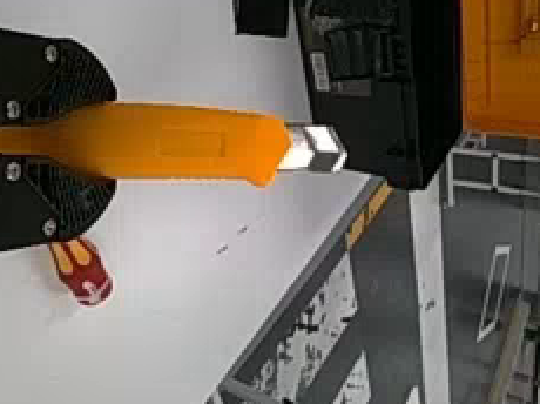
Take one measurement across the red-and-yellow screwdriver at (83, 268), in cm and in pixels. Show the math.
True span ≈ 2.9 cm
Edge pixels: (62, 278), (100, 261)
Span in pixels = √((100 − 62)² + (278 − 261)²) = 42 px
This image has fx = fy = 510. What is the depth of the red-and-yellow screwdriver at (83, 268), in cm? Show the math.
Distance = focal length × true span / span in pixels = 510 × 2.9 / 42 = 35.2 cm
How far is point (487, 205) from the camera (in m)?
5.196
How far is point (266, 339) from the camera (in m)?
2.043
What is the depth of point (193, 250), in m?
0.511
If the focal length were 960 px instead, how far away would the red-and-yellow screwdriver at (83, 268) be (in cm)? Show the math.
Distance = focal length × true span / span in pixels = 960 × 2.9 / 42 = 66.3 cm
